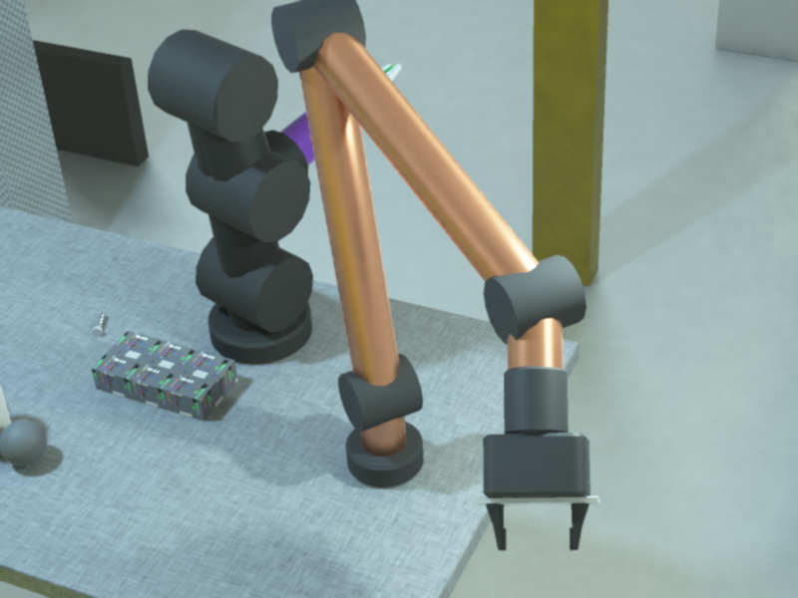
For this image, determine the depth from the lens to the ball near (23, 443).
5.9 feet
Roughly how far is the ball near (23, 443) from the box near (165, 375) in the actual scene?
0.7 feet
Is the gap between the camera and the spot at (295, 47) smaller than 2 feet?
no
